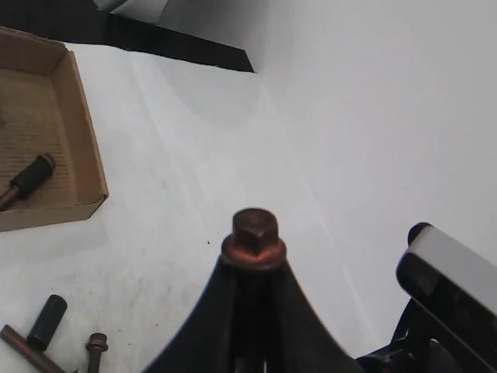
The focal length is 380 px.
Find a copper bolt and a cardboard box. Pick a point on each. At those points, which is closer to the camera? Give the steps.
Copper bolt: pixel (254, 246), depth ≈ 9.5 cm
Cardboard box: pixel (43, 106), depth ≈ 39.3 cm
Comparison: 9.5 < 39.3
Answer: copper bolt
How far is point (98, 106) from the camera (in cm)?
44.2
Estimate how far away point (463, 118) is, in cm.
49.3
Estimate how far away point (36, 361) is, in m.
0.277
